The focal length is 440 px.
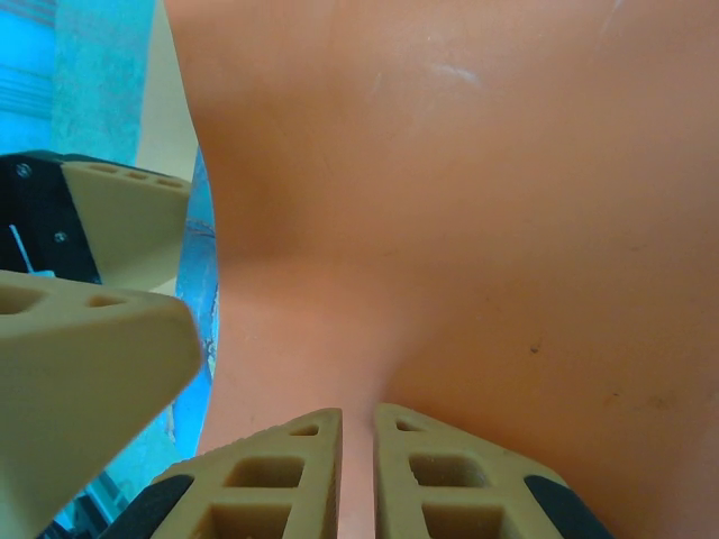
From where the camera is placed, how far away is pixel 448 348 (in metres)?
0.084

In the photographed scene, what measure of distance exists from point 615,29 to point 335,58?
0.059 meters

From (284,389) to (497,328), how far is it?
0.209ft

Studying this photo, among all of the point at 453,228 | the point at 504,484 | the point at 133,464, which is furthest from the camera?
the point at 133,464

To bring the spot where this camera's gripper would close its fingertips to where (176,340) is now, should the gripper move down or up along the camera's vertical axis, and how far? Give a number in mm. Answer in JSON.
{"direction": "up", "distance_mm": 20}

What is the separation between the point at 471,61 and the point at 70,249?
159 mm

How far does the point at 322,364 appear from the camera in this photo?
0.108 metres

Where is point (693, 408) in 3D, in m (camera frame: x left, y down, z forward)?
(-0.046, 0.019, 0.060)

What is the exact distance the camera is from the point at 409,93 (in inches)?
3.46

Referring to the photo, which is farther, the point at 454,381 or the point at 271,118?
the point at 271,118

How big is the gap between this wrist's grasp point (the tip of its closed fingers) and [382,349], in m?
0.017

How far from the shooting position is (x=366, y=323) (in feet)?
0.323

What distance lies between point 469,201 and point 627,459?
0.156 ft

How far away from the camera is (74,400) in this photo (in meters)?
0.066

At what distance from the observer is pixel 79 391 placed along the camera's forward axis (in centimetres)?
6.7

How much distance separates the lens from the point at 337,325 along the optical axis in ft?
0.344

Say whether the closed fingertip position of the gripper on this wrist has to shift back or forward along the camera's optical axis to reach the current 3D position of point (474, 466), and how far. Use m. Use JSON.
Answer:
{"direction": "back", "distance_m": 0.023}

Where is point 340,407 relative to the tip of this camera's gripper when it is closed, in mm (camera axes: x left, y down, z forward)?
(4, -1, 10)

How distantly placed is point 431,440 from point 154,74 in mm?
343

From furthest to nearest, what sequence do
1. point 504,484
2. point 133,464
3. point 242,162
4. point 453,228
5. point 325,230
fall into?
point 133,464 > point 242,162 > point 325,230 > point 453,228 > point 504,484

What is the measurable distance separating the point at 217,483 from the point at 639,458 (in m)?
0.062

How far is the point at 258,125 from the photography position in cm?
12.2

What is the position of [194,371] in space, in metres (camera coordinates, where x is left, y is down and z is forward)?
(0.031, 0.020, 0.084)

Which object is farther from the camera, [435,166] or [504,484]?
[435,166]

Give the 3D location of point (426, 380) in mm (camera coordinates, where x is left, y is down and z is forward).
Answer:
(-14, 22, 87)

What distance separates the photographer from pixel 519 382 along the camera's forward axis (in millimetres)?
74
